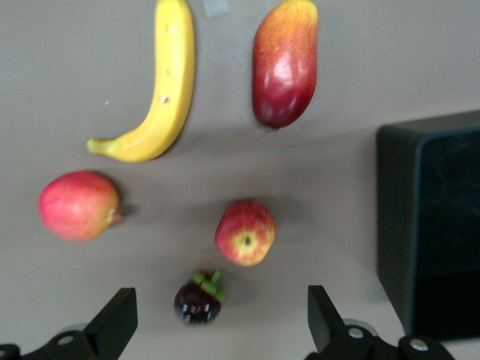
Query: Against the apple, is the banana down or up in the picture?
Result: up
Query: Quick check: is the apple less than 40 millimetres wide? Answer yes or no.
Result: no
